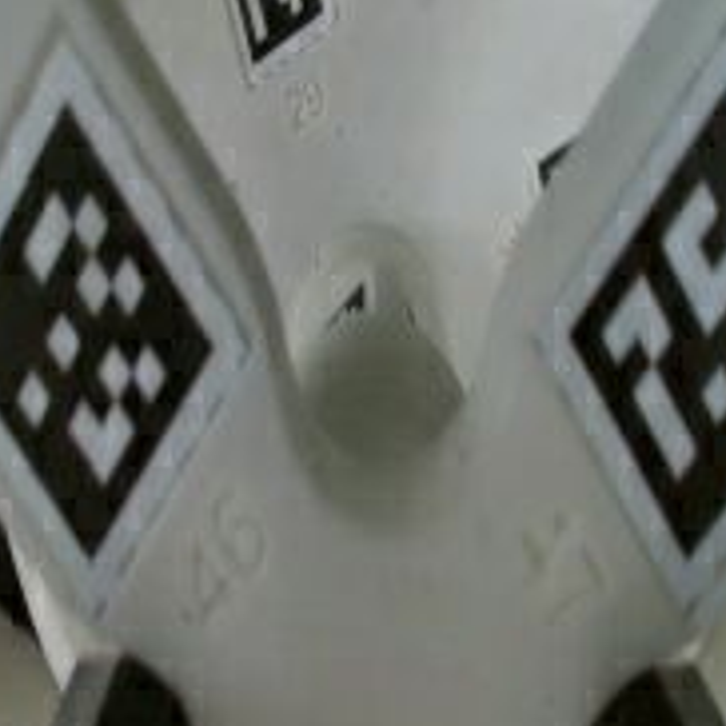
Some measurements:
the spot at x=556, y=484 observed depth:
0.065 metres
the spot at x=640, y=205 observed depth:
0.059 metres
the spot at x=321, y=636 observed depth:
0.068 metres
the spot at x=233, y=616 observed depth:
0.067 metres
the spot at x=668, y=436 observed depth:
0.063 metres
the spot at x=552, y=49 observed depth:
0.167 metres
